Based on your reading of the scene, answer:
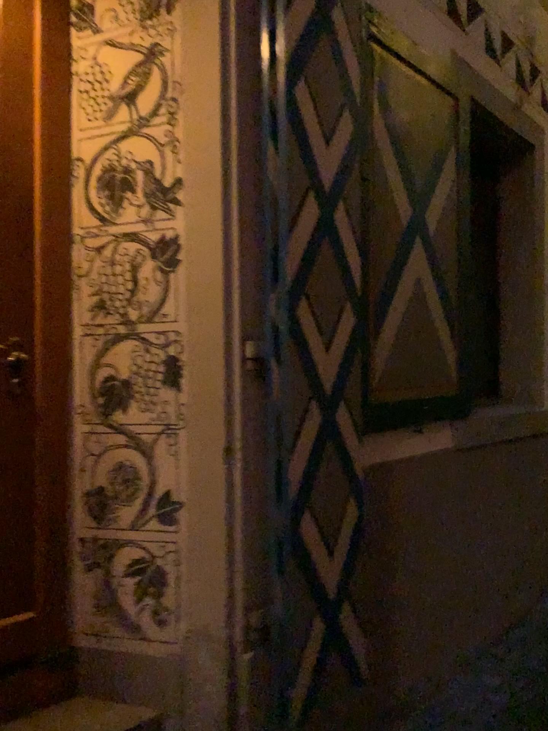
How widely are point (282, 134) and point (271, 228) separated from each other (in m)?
0.26

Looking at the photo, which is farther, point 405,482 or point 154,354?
point 405,482

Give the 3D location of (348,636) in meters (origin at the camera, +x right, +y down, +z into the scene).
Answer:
(0.23, 0.87, 1.87)

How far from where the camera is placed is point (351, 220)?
6.30 feet

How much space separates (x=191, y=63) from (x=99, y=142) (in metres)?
0.39

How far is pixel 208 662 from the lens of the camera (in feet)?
5.64

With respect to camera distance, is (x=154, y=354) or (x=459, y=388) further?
(x=459, y=388)

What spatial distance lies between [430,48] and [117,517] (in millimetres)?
2274

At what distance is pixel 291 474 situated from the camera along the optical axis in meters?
1.67

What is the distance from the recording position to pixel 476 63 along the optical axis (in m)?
2.94

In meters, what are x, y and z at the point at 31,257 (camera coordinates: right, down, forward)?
(-0.73, -0.31, 1.84)

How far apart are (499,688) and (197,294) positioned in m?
2.08

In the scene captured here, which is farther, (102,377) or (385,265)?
(385,265)

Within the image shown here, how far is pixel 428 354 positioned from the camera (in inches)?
96.4

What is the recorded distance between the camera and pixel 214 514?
5.59 ft

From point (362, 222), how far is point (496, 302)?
1.90 m

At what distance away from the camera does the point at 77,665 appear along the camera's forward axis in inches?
73.7

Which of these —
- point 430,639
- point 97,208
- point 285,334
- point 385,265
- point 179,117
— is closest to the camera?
point 285,334

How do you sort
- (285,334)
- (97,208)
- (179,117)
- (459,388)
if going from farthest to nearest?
(459,388), (97,208), (179,117), (285,334)

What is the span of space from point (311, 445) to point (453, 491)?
119 centimetres

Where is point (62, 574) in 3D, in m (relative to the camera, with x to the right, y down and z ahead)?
(-0.65, 0.67, 1.87)

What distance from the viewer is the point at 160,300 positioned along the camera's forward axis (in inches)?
71.5

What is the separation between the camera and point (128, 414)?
185cm
